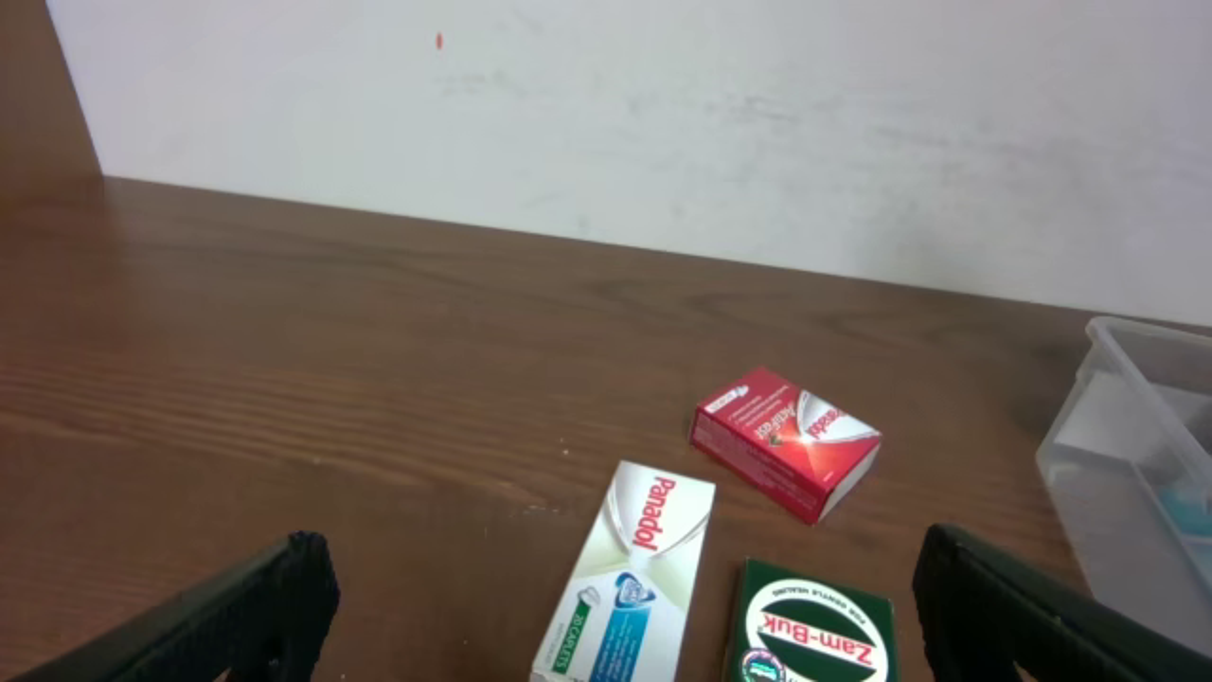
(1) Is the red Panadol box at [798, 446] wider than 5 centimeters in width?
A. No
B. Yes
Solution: B
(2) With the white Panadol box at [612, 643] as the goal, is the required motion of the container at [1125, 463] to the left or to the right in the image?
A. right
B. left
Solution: B
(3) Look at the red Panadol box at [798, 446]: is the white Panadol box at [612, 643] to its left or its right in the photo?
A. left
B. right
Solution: A
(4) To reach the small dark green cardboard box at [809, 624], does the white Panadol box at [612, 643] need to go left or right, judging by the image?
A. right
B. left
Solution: A
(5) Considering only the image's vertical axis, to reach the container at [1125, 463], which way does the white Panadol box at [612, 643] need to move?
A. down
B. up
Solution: B
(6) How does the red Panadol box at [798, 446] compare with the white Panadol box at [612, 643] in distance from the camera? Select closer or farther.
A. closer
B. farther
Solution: B
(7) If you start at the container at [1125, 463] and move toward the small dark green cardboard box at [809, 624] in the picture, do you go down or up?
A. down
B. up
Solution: A
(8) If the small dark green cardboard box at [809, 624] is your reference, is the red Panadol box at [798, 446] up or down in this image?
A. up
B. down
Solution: A
